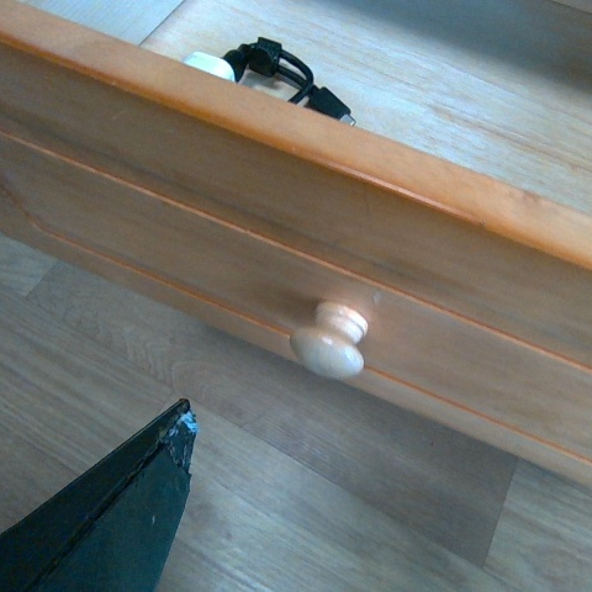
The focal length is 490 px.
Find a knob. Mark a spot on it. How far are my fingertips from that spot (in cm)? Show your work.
Where the fingertips would meet: pixel (387, 412), depth ~ 10.0 cm
Knob: pixel (324, 345), depth ~ 15.1 cm
Ahead = object depth - fingertip depth = 15.1 - 10.0 = 5.1 cm
Right of the fingertips ~ -1.5 cm
Down from the fingertips ~ -0.9 cm
Total distance = sqrt(ahead**2 + right**2 + down**2) = sqrt(5.1**2 + (-1.5)**2 + (-0.9)**2) = 5.4 cm
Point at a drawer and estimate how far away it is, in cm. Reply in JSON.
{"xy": [511, 394], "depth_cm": 16.4}
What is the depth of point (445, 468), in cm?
47.2
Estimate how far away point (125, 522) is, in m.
0.073
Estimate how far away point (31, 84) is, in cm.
12.5
